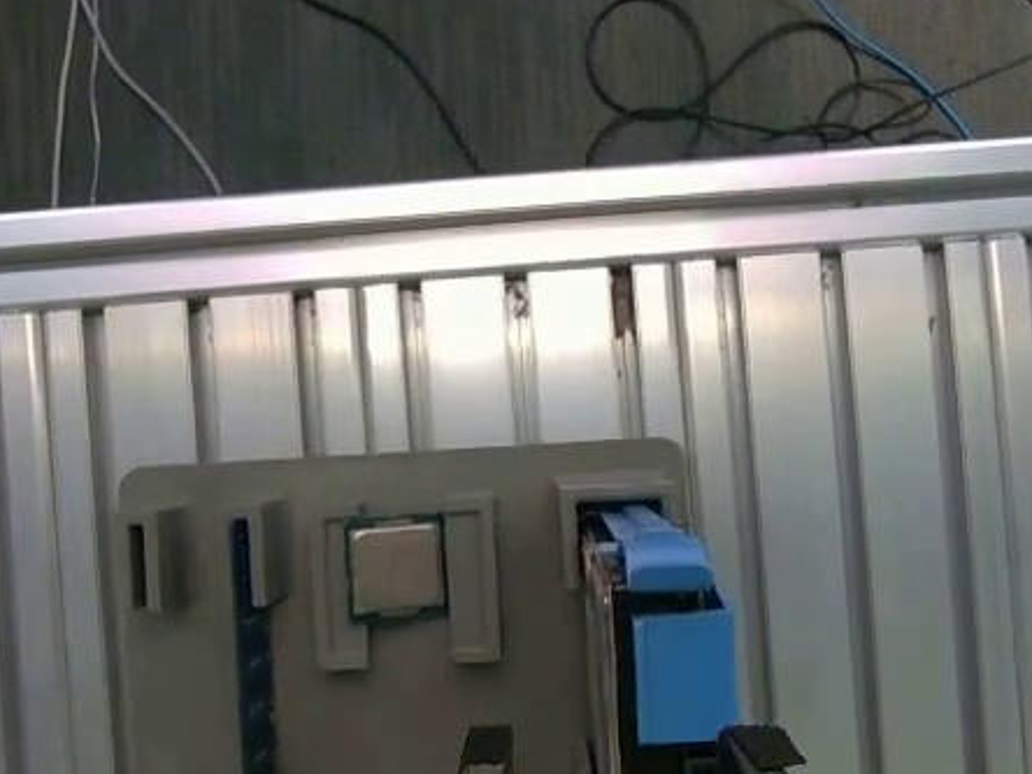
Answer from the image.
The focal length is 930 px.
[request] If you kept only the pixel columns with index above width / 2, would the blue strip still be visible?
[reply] no
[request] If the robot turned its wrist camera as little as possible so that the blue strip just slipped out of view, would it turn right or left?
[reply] right
